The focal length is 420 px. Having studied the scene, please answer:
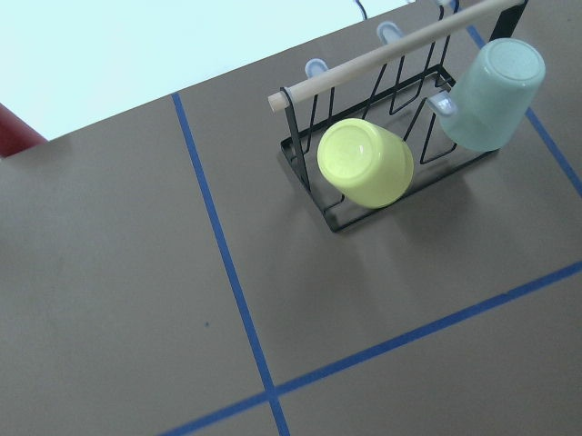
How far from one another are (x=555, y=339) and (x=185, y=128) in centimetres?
50.4

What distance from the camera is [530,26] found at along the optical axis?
1.933 feet

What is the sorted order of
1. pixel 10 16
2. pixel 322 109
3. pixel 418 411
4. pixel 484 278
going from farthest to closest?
pixel 10 16, pixel 322 109, pixel 484 278, pixel 418 411

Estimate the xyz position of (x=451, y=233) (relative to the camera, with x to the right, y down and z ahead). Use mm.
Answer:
(183, 16, 480)

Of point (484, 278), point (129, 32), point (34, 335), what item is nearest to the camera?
point (484, 278)

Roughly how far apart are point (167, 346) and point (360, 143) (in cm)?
30.3

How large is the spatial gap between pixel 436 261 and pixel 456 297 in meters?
0.044

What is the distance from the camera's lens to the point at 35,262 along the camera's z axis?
531mm

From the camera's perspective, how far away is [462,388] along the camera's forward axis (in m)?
0.413

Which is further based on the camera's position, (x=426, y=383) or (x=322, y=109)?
(x=322, y=109)

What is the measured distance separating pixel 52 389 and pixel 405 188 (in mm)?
434

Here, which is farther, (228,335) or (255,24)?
(255,24)

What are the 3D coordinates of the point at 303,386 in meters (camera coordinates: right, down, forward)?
(0.013, 0.171, 0.432)

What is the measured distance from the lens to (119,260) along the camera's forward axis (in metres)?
0.516

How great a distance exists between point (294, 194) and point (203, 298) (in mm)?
165

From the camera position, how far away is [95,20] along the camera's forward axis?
34.27 inches

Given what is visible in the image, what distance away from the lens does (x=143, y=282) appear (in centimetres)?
50.1

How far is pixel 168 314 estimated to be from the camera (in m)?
0.481

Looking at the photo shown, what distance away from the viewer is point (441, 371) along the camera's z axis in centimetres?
42.2

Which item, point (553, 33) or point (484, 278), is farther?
point (553, 33)

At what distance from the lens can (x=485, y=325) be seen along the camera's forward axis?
435 millimetres

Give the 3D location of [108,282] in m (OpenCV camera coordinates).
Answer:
(-0.219, 0.075, 0.506)

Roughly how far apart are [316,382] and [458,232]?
9.07 inches
